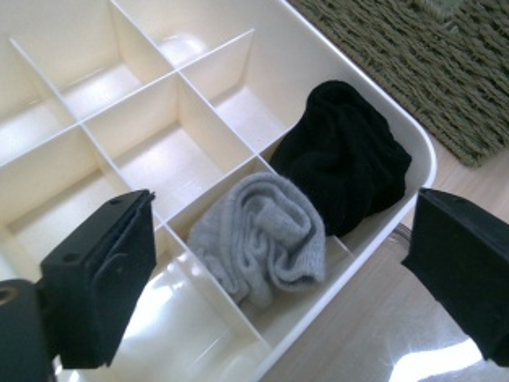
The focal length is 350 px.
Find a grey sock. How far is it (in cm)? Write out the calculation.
Pixel: (257, 236)
Edge pixels: (226, 195), (302, 288)
Span in pixels = sqrt((302 - 226)^2 + (288 - 195)^2) = 120 px
Physical span ≈ 4.9 cm
Depth = focal length * physical span / span in pixels = 350 * 4.9 / 120 = 14.3 cm
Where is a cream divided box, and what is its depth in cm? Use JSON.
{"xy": [90, 95], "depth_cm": 22.3}
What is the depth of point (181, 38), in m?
0.254
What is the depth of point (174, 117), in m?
0.223
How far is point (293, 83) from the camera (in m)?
0.213
